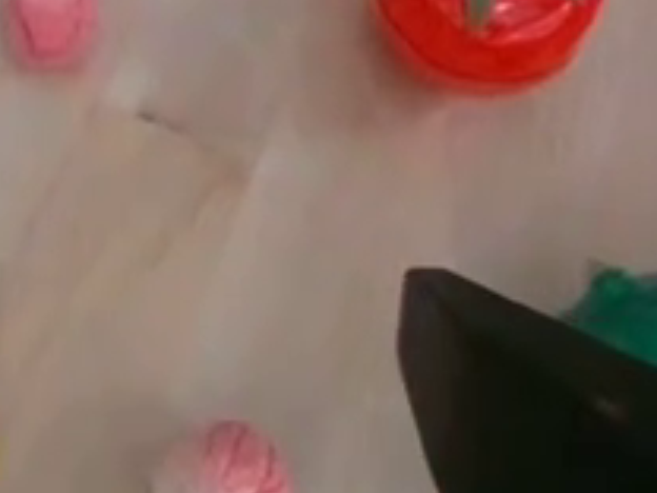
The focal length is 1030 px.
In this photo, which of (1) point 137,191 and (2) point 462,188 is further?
(2) point 462,188

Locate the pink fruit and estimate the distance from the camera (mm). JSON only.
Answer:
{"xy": [229, 491], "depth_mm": 218}

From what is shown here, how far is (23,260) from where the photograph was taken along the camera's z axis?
9.46 inches

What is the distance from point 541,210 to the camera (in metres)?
0.288

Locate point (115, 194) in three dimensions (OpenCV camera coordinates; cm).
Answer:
(-5.3, -1.3, 25.2)

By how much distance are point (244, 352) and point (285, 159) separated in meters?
0.052

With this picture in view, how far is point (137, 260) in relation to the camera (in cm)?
24.9

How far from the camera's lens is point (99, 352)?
0.786 feet

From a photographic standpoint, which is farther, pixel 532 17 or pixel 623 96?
pixel 623 96

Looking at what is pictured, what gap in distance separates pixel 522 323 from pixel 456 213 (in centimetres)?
18.4

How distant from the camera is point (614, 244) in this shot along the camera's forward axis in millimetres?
291

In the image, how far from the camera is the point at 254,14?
280 millimetres

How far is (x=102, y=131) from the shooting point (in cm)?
25.6

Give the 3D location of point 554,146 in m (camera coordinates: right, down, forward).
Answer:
(0.059, -0.027, 0.295)

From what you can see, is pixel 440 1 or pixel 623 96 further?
pixel 623 96

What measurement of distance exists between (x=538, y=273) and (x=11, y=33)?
0.149m

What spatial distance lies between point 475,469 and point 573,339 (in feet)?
0.048

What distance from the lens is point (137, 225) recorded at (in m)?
0.252
